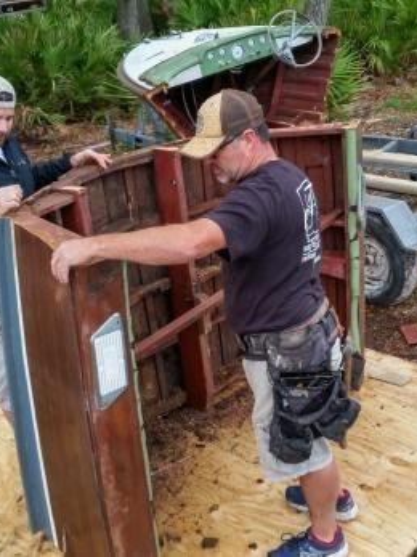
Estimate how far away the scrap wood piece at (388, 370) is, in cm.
530.9
